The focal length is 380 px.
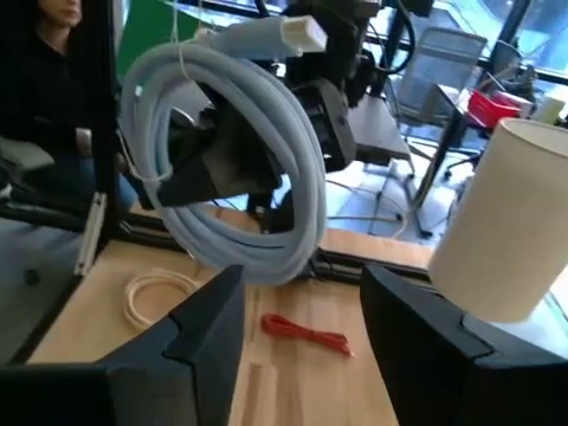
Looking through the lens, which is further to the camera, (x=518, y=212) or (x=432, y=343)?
(x=518, y=212)

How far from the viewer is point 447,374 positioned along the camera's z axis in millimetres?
65

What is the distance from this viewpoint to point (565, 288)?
8.287 feet

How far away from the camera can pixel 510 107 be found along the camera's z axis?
7.104 ft

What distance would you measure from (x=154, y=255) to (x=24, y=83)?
0.87 meters

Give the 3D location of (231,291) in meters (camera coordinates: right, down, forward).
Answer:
(-0.012, 0.018, 0.085)

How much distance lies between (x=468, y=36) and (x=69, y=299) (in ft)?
10.52

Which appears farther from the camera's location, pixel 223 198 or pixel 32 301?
pixel 32 301

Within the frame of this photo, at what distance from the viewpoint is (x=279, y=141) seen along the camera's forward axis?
0.604ft

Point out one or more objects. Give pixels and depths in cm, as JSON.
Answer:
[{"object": "coil", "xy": [230, 166], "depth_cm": 25.2}]

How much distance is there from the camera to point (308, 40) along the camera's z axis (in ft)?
0.59

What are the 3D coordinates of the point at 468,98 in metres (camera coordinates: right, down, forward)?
(1.217, -0.757, 2.565)

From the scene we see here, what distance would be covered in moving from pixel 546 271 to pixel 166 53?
20.94 inches

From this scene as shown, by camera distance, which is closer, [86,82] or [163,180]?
[163,180]

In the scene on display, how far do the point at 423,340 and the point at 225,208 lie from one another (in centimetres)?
87.5

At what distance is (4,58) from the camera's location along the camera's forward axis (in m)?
1.15

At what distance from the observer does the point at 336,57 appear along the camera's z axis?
299 millimetres

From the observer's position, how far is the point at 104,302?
0.64 meters
